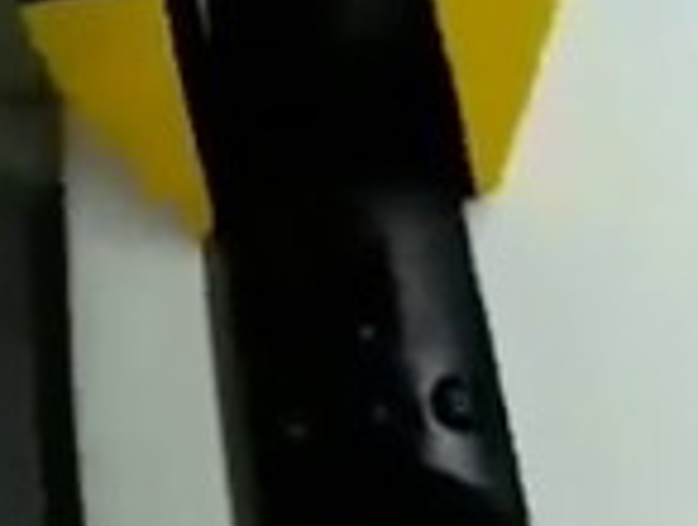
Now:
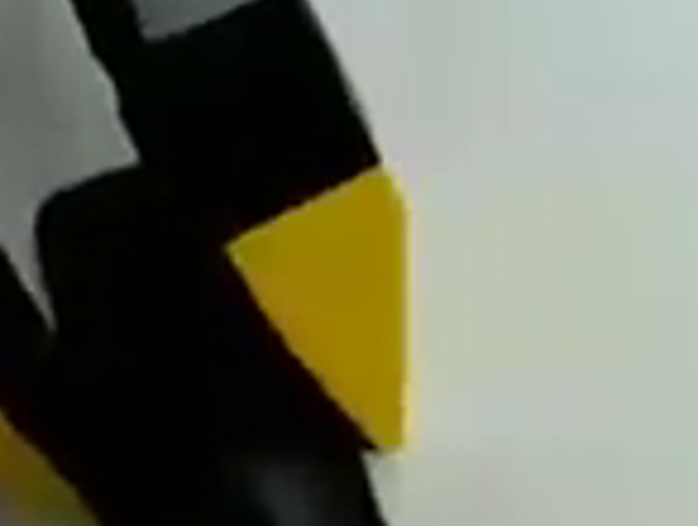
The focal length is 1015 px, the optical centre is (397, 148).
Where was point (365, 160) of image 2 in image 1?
out of view
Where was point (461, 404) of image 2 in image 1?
[540, 193]
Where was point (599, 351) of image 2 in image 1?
[663, 172]
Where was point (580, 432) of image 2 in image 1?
[640, 234]
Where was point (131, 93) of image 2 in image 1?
out of view
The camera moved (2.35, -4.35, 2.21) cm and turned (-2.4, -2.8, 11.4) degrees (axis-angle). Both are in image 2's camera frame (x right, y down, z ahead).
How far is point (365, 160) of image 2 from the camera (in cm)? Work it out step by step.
Same point in image 1: out of view, so can't triangulate
Depth ≈ 11.1 cm
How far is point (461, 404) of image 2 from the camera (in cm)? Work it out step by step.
Same point in image 1: (540, 193)
Lens distortion: small
Without the rotation = (540, 193) rotated by (2.4, 2.8, -11.4) degrees = (593, 117)
Shift in y = 117 - 404 = -287 px
Pixels from centre = 117 - 148 = -31 px
Depth = (focal length * move down - pixels from centre * move ahead) / shift = (1015 * (-4.35) - (-31) * 2.21) / (-287) = (-4415.25 - (-68.51)) / (-287) = -4346.74 / (-287) = 15.1 cm
